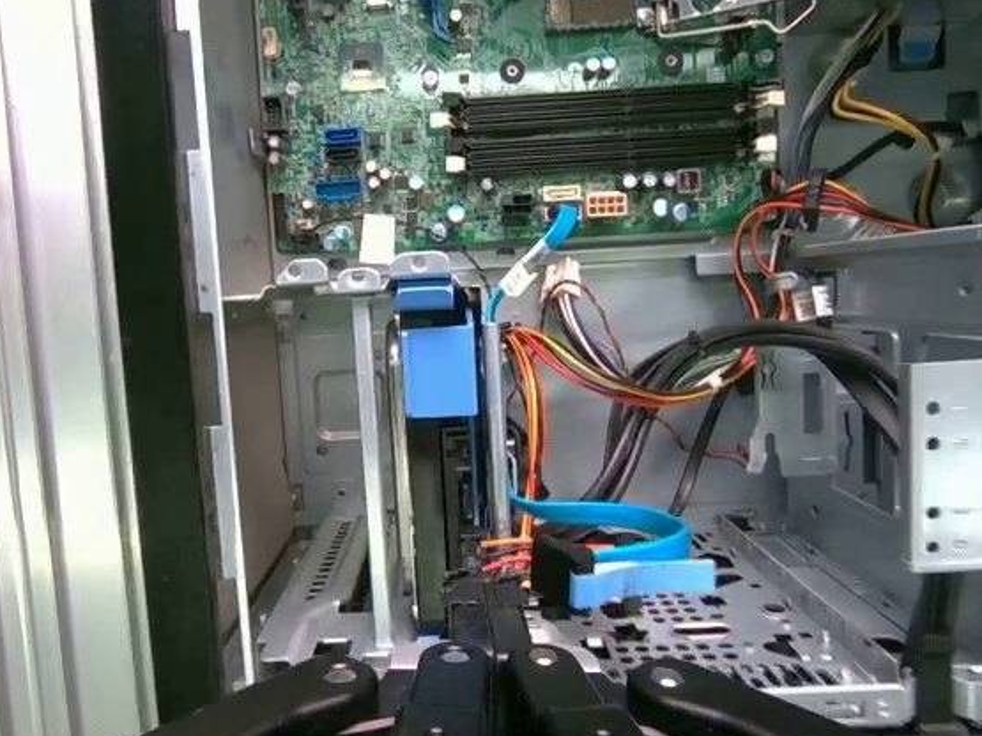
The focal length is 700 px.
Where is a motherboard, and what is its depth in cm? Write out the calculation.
Location: (467, 75)
Opposite edges: (262, 86), (772, 86)
Span in pixels = 772 − 262 = 510 px
True span ≈ 23.8 cm
Distance = focal length × true span / span in pixels = 700 × 23.8 / 510 = 32.7 cm
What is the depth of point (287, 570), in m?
0.30
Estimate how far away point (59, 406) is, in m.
0.37
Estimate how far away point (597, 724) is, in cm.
9.2
